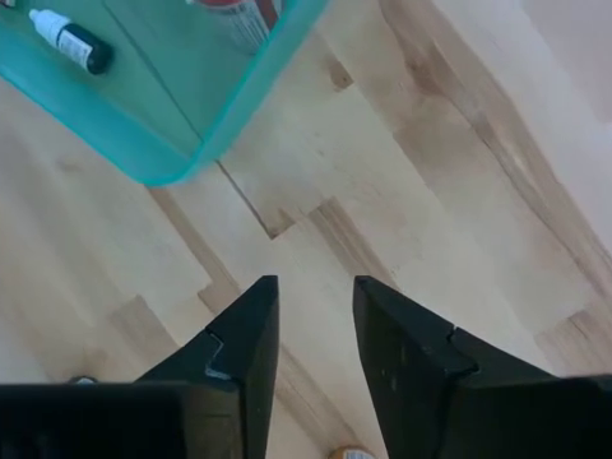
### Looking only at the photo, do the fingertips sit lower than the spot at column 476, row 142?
yes

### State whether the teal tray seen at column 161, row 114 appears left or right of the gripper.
left

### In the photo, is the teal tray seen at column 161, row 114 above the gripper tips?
yes

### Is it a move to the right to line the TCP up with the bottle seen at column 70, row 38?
no

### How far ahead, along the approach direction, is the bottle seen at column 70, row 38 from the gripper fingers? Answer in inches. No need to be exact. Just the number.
6

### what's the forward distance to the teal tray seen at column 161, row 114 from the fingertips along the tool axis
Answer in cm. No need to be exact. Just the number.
15

